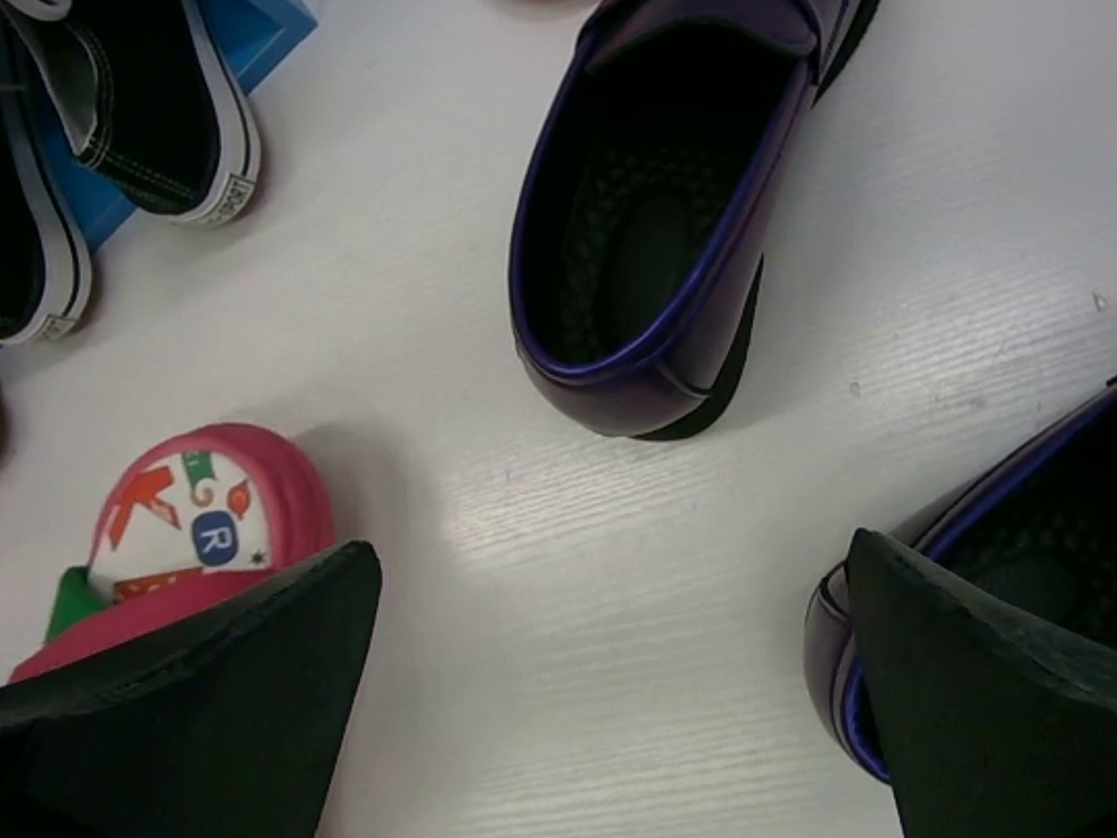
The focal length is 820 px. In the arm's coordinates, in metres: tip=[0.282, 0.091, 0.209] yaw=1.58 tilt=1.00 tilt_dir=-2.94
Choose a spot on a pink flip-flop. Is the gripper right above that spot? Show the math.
Pink flip-flop: pixel (218, 507)
Going straight down, the gripper lands at: (760, 541)
Gap right in the picture ≈ -0.205 m
Gap up in the picture ≈ 0.016 m
Picture right, in the arm's axes = (cos(yaw), sin(yaw)) = (cos(1.58), sin(1.58)) = (-0.009, 1.000)
Picture up, in the arm's axes = (-sin(yaw), cos(yaw)) = (-1.000, -0.009)
Move = gap right × picture right + gap up × picture up = -0.205 × (-0.009, 1.000) + 0.016 × (-1.000, -0.009) = (-0.014, -0.205) m
Goal = tip + move = (0.282, 0.091) + (-0.014, -0.205) = (0.268, -0.114) m
Distance to move = √((-0.014)² + (-0.205)²) = 0.205 m
Lined up (within 0.02 m)? 0.205 ≥ 0.02, so no
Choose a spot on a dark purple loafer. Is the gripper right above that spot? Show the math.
Dark purple loafer: pixel (710, 46)
Going straight down, the gripper lands at: (760, 541)
Gap right in the picture ≈ 0.002 m
Gap up in the picture ≈ 0.154 m
Picture right, in the arm's axes = (cos(yaw), sin(yaw)) = (cos(1.58), sin(1.58)) = (-0.009, 1.000)
Picture up, in the arm's axes = (-sin(yaw), cos(yaw)) = (-1.000, -0.009)
Move = gap right × picture right + gap up × picture up = 0.002 × (-0.009, 1.000) + 0.154 × (-1.000, -0.009) = (-0.154, 0.001) m
Goal = tip + move = (0.282, 0.091) + (-0.154, 0.001) = (0.128, 0.092) m
Distance to move = √((-0.154)² + 0.001²) = 0.154 m
Lined up (within 0.02 m)? 0.154 ≥ 0.02, so no
